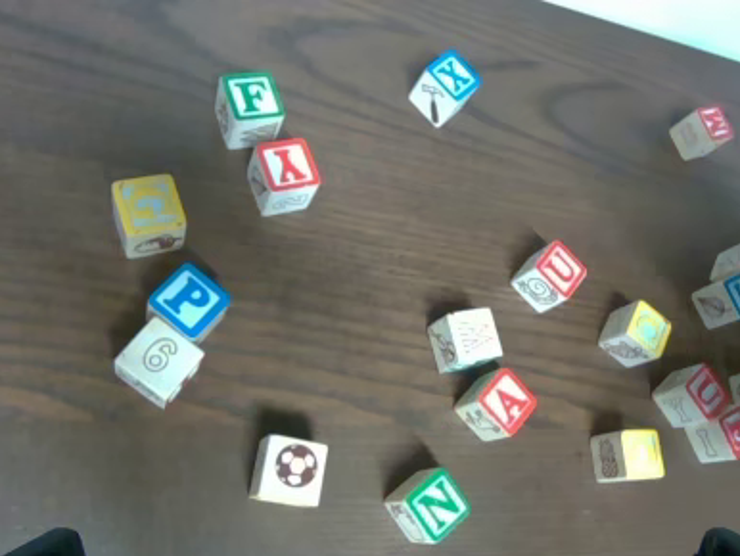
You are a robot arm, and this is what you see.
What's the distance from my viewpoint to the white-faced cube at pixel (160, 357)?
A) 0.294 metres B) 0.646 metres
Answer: A
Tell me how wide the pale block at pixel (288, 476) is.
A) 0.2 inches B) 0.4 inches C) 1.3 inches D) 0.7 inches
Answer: C
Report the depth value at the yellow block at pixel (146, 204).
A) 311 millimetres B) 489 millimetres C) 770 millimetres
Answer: A
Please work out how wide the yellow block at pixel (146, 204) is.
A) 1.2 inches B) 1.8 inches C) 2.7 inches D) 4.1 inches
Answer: A
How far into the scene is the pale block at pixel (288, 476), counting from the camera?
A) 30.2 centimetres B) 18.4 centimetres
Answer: A
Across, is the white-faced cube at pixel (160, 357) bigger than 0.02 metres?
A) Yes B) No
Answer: A
